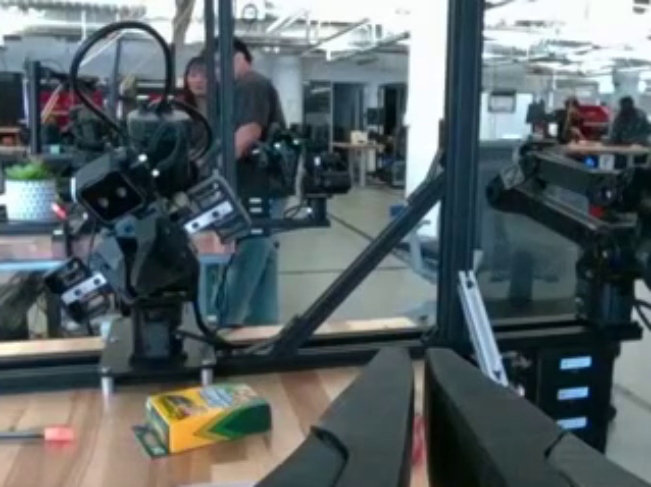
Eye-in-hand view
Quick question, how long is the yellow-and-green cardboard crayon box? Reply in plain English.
Tip to tip, the yellow-and-green cardboard crayon box measures about 109 mm.
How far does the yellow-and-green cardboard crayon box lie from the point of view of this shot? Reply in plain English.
Along the camera's viewing axis, the yellow-and-green cardboard crayon box is 595 mm out.
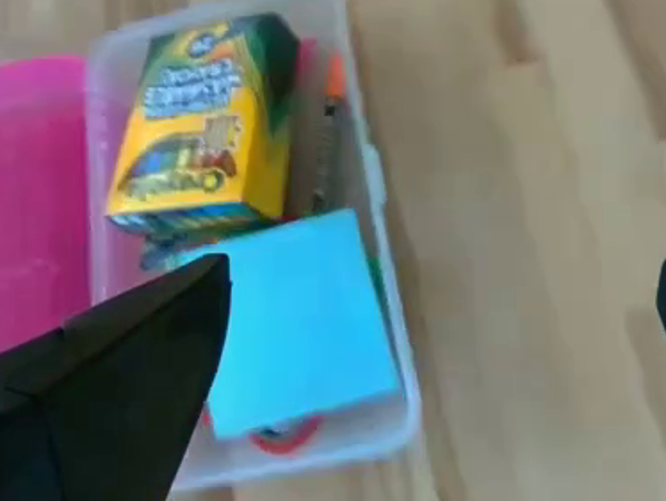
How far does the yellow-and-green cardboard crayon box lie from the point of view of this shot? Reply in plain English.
Along the camera's viewing axis, the yellow-and-green cardboard crayon box is 244 mm out.
